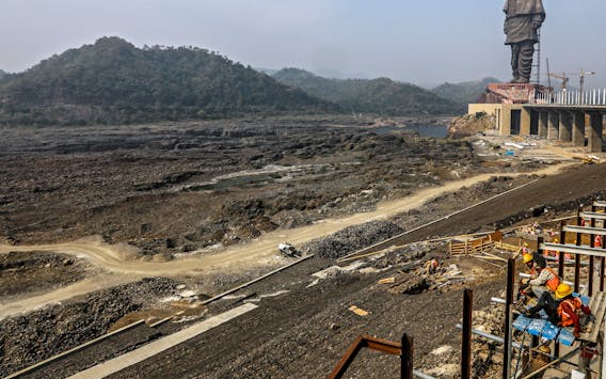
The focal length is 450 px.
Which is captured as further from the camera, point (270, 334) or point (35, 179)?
point (35, 179)

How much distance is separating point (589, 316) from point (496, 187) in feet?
100

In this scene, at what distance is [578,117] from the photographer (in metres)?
64.0

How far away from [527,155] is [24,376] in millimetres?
58084

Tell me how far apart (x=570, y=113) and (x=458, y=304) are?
67424 mm

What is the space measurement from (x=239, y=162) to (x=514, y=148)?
130 ft

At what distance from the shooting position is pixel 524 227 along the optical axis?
76.0ft

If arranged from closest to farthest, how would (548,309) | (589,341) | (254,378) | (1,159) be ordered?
(589,341) < (548,309) < (254,378) < (1,159)

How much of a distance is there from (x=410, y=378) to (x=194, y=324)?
13.3 m

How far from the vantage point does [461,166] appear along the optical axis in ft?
164

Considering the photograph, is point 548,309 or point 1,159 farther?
point 1,159

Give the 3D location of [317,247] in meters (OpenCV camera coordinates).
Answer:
(0.83, 3.20, 25.18)

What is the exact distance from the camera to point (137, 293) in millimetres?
19929

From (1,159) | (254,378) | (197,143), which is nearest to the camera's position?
(254,378)

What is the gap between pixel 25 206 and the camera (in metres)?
37.4

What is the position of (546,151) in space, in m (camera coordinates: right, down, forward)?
(33.82, -5.33, 60.67)

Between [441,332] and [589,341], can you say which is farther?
[441,332]

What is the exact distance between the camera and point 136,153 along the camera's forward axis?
221 feet

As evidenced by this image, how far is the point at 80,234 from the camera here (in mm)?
30025

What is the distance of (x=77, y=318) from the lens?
17.6 m

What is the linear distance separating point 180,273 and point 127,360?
8.30 m

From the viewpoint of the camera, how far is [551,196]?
29.6 m

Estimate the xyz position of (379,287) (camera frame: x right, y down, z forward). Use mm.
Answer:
(3018, 3848, 17710)
